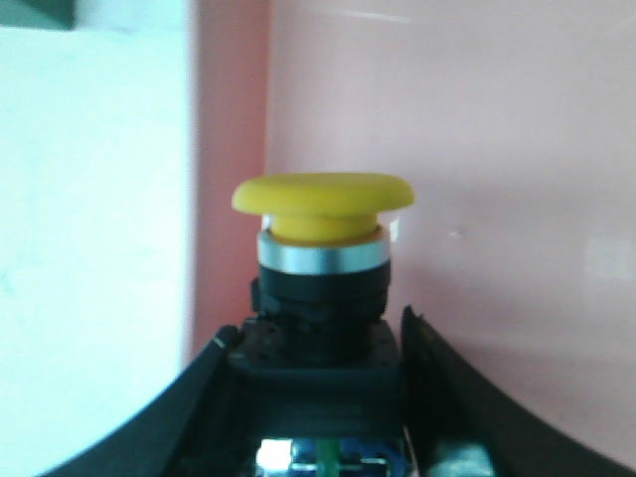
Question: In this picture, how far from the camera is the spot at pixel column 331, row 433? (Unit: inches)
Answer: 4in.

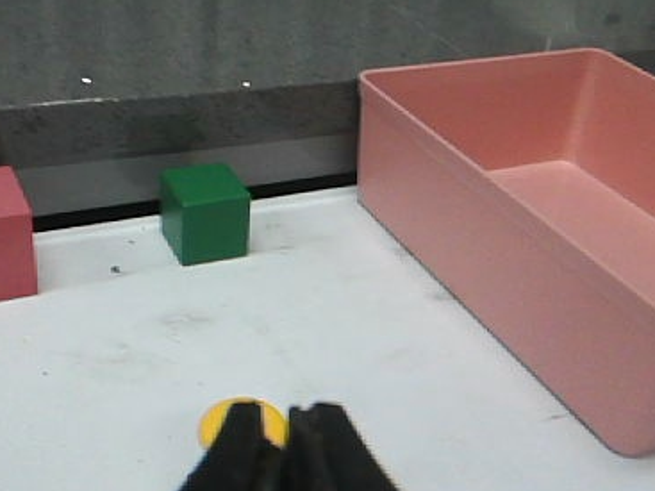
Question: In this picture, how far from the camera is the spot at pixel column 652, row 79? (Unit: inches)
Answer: 28in.

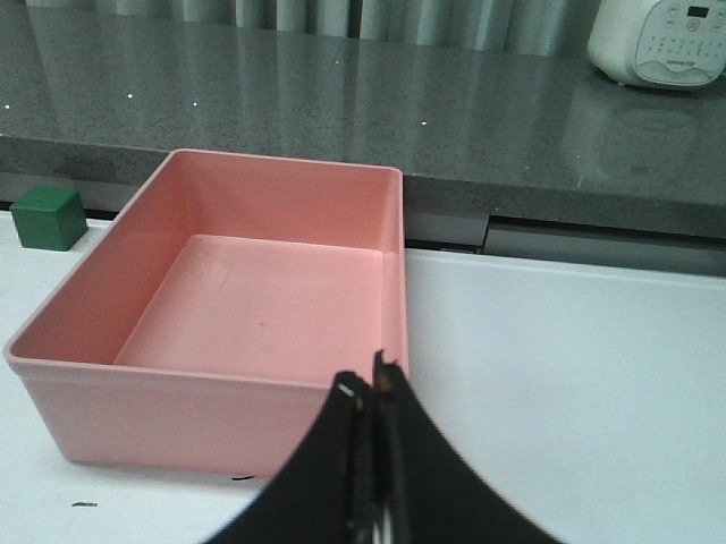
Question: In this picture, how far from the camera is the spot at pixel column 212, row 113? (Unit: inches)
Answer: 28in.

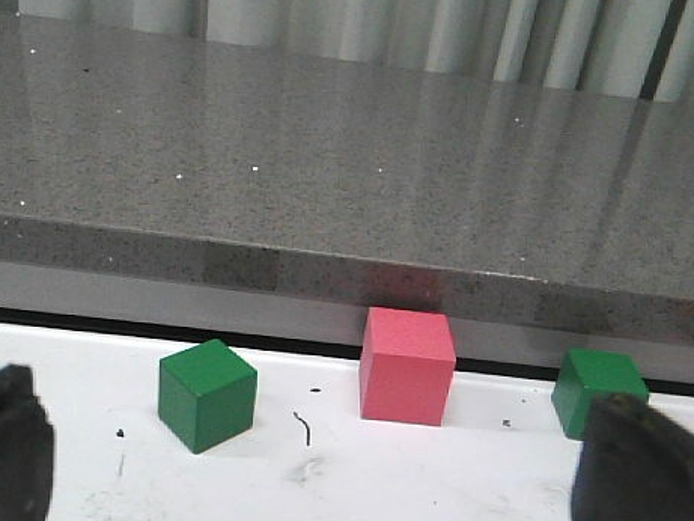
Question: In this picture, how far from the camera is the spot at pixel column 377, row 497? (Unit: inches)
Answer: 19in.

